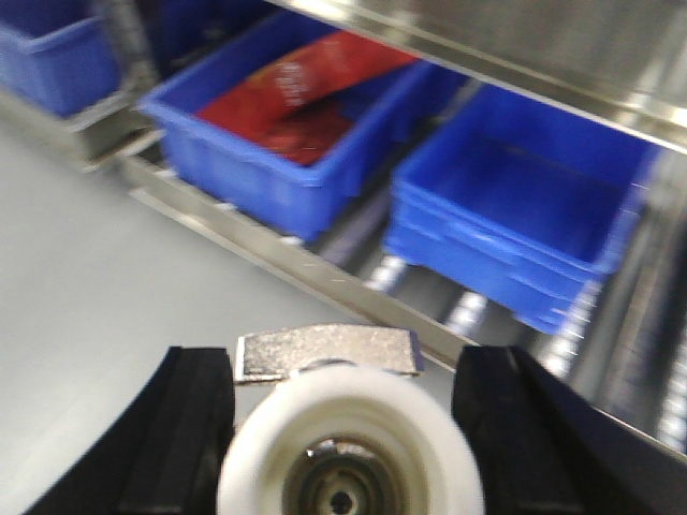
Input: Let me know the depth of the surface at <512, 471>. Roughly is fine.
Output: 8cm
Input: Let me know the depth of the surface at <26, 418>. Roughly is fine.
Output: 95cm
Input: Let me know the depth of the surface at <556, 304>. Roughly is fine.
Output: 80cm
Input: Let me know the depth of the surface at <484, 60>. Roughly is fine.
Output: 47cm
Input: Let me know the depth of the surface at <572, 409>. Roughly is fine.
Output: 9cm
Input: Let me know the depth of the surface at <196, 483>. Roughly is fine.
Output: 8cm
Input: need distance the surface at <484, 60> to the surface at <312, 465>
Roughly is fine.
Output: 43cm
